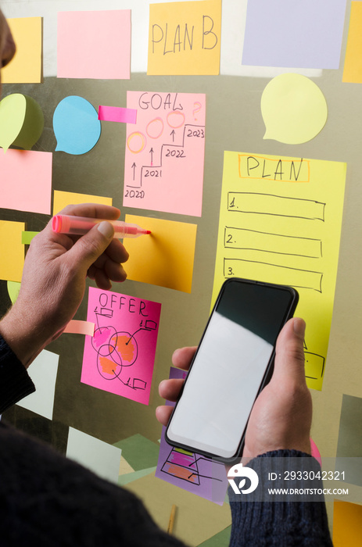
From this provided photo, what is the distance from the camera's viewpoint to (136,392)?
0.62m

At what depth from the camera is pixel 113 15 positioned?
561 mm

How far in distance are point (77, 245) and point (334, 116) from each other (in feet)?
1.10

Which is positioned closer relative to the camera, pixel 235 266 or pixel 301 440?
pixel 301 440

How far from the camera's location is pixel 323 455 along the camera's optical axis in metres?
0.49

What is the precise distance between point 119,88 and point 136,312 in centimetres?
31

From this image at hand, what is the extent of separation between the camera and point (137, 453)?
24.6 inches

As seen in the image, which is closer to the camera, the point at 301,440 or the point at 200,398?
the point at 301,440

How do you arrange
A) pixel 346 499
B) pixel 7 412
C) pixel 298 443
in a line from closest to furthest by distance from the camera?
pixel 298 443 → pixel 346 499 → pixel 7 412

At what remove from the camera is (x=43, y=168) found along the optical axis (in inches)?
26.4

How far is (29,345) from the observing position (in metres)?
0.56

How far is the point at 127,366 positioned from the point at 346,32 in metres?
0.49

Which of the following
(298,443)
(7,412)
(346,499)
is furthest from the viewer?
(7,412)

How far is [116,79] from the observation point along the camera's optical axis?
0.58 m

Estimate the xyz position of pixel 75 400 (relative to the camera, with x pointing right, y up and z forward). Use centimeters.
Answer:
(-17, -20, 69)

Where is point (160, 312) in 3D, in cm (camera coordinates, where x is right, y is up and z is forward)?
(-3, -5, 59)

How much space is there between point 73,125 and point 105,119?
62 mm

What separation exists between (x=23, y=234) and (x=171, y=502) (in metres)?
0.47

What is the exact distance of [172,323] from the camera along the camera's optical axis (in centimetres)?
59

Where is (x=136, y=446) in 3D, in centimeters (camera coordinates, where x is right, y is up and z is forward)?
(-7, -25, 63)

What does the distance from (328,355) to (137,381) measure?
276 millimetres

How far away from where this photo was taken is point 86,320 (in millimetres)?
665
